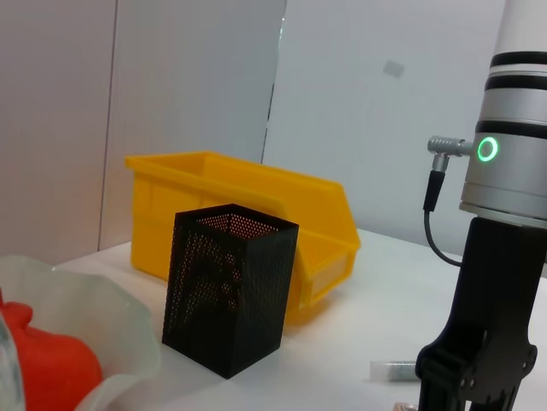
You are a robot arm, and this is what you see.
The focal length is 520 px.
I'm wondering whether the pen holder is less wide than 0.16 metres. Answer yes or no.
yes
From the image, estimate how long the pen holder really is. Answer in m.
0.137
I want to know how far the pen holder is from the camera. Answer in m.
0.367
